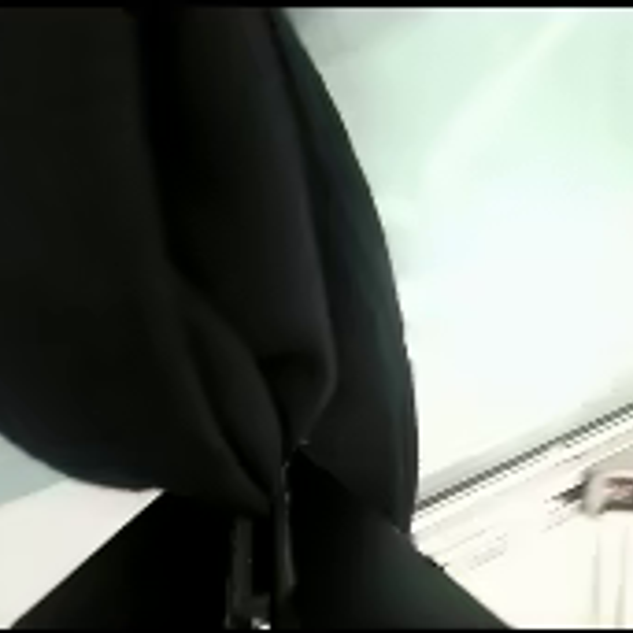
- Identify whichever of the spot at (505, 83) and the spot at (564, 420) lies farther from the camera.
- the spot at (564, 420)
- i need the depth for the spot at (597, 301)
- about 30.2 cm
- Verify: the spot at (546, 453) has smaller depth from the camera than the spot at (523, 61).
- no
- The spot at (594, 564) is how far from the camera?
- about 35.4 cm
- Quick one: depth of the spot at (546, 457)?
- about 31.5 cm
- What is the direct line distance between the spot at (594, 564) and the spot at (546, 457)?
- about 6.8 cm
